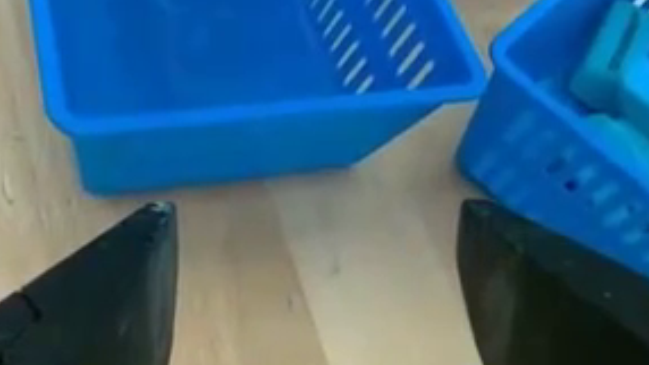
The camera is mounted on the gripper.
Looking at the spot at (x=568, y=153) and the spot at (x=643, y=298), what sits nearer the lens is the spot at (x=643, y=298).
Measured point to point, the spot at (x=305, y=270) and the spot at (x=73, y=341) are 15.5cm apart.
In camera coordinates, the spot at (x=14, y=14) has a depth of 22.9cm.
The depth of the spot at (x=180, y=60) is 23.8cm.
Comparing the spot at (x=305, y=270) and the spot at (x=73, y=341), the smaller distance from the camera belongs to the spot at (x=73, y=341).
Seen from the camera, the spot at (x=78, y=327) lies at a depth of 6.6cm.
